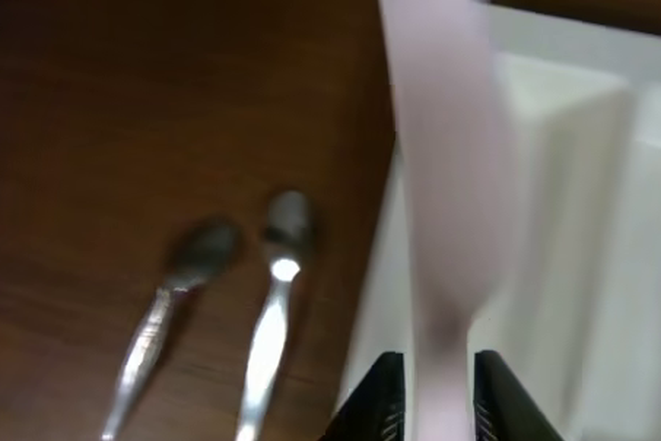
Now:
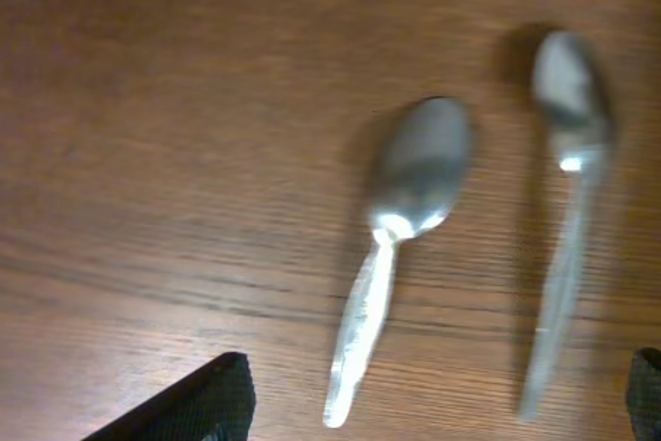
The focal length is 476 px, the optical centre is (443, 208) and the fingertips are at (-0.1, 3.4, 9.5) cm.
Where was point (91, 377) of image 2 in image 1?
out of view
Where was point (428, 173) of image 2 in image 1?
[206, 259]
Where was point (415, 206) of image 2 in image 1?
[192, 276]
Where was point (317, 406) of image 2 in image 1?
[101, 424]
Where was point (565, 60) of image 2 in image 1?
[292, 208]
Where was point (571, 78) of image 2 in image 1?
[294, 219]
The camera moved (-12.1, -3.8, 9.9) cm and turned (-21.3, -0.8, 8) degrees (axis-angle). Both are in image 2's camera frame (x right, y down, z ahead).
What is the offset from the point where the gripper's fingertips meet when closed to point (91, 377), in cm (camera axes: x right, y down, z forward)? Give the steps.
In image 1: out of view, so can't triangulate
Depth by eye ≈ 18.7 cm
Right of the camera ≈ -14.1 cm
Down from the camera ≈ 6.7 cm
From the fingertips = (right, down, depth) - fingertips = (-14.1, 6.7, 18.7) - (-0.1, 3.4, 9.5) = (-14.0, 3.3, 9.2) cm
Between the fingers? no
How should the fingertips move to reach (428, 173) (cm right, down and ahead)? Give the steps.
In image 1: (206, 259)
Lens distortion: small
Corrected for the turn = (206, 259) rotated by (21.3, 0.8, -8) degrees = (207, 113)
Parallax in x = 207 - 428 = -221 px
Pixels from centre = 207 - 443 = -236 px
Depth = (focal length · move right - pixels from centre · move ahead) / parallax = (476 · (-12.1) - (-236) · 9.9) / (-221) = (-5759.6 - (-2336.4)) / (-221) = -3423.2 / (-221) = 15.5 cm
Right of the camera = (x - centre x) · depth / focal length = (428 - 443) · 15.5 / 476 = -0.5 cm
Down from the camera = (y - centre y) · depth / focal length = (173 - 208) · 15.5 / 476 = -1.1 cm
From the fingertips = (right, down, depth) - fingertips = (-0.5, -1.1, 15.5) - (-0.1, 3.4, 9.5) = (-0.4, -4.5, 6.0) cm
Between the fingers? no
